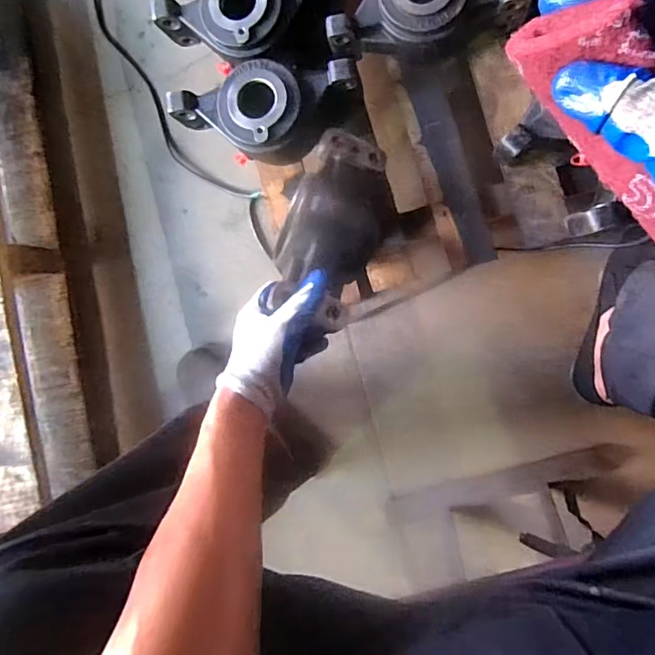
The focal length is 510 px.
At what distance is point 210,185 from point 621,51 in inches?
27.07

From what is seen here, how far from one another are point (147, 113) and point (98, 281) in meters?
0.28

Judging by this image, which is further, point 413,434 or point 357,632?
point 413,434

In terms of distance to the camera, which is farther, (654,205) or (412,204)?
(412,204)

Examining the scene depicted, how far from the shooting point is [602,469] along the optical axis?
695 mm

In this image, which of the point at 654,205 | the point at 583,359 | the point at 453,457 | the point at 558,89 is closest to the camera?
the point at 558,89

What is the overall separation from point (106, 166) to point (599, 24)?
31.75 inches

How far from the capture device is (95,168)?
0.82 meters

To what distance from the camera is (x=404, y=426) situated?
30.29 inches

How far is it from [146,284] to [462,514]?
57.6 centimetres

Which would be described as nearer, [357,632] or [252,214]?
[357,632]

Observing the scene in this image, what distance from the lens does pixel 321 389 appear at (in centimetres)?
76.8

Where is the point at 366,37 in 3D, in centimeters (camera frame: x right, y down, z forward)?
(4.6, -34.5, 54.8)

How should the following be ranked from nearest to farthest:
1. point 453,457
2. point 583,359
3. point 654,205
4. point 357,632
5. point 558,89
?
point 558,89, point 654,205, point 357,632, point 583,359, point 453,457

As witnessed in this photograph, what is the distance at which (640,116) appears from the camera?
180 mm

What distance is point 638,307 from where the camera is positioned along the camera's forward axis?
1.762ft

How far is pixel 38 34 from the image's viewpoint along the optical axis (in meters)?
0.81

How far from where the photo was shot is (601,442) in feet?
2.31

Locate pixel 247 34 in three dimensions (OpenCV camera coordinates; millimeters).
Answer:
(-94, -340, 545)

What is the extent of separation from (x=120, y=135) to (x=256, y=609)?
713 mm

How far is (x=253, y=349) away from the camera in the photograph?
0.50 m

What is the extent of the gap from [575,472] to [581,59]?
64.4cm

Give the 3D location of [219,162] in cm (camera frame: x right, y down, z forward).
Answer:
(-17.1, -26.6, 78.4)
